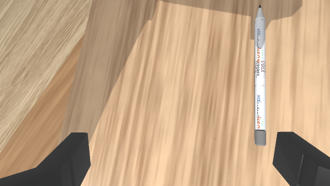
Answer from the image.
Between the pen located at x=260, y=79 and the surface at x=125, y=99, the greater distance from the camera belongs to the surface at x=125, y=99.
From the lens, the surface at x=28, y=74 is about 133.2 cm away.
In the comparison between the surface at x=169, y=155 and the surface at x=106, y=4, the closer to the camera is the surface at x=169, y=155.
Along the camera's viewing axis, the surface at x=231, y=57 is 19.9 cm out.
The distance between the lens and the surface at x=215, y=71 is 19.9 cm.
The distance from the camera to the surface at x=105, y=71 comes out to 22.4 cm.
